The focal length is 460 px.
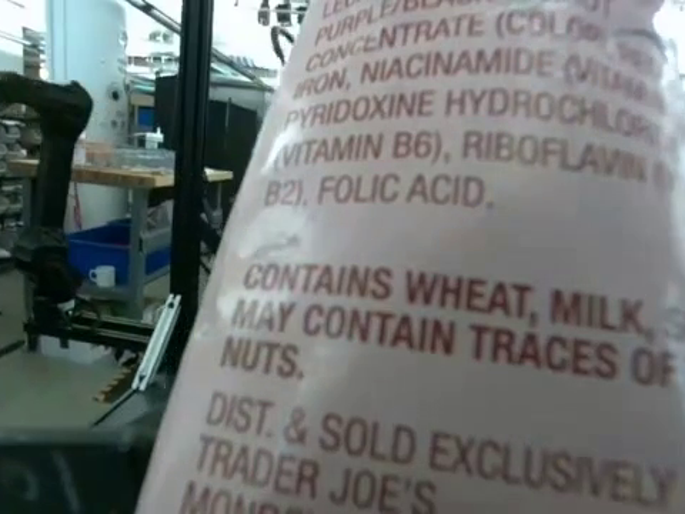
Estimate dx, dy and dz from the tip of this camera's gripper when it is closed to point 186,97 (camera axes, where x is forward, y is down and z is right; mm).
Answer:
(526, -239, -225)

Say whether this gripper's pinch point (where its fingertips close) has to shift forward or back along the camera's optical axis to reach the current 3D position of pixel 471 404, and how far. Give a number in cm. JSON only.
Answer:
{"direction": "back", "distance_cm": 5.5}

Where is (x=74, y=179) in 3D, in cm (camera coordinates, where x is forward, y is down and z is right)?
(222.0, -37.9, -131.0)

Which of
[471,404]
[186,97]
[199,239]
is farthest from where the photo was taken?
[199,239]

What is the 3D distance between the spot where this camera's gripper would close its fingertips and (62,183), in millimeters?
788

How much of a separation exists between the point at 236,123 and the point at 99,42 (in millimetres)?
1259

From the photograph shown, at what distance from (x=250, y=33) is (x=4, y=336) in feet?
11.93

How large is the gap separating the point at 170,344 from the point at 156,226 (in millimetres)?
1990

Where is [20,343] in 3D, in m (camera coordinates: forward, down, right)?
(2.535, 0.487, -1.812)

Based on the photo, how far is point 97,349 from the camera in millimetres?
2462

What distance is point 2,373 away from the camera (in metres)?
2.21

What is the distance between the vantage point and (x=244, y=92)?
4.87m

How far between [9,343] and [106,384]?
0.77 metres

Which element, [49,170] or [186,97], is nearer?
[186,97]

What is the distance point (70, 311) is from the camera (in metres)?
0.79

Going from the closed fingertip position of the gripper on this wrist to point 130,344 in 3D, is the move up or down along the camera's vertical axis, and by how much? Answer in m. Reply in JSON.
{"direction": "down", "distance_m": 0.128}

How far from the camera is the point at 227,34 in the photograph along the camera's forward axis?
4793 mm

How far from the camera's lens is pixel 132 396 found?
0.62 m

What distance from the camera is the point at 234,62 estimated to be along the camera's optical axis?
4833mm

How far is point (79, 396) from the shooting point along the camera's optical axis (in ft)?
6.93

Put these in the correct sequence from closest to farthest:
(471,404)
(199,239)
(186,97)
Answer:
1. (471,404)
2. (186,97)
3. (199,239)

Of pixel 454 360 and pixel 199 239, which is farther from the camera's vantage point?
pixel 199 239

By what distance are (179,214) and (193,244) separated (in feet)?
0.17

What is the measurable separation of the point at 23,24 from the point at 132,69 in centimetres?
79.8

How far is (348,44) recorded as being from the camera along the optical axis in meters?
0.08

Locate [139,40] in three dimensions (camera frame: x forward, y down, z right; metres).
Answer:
(3.936, -1.866, -1.760)
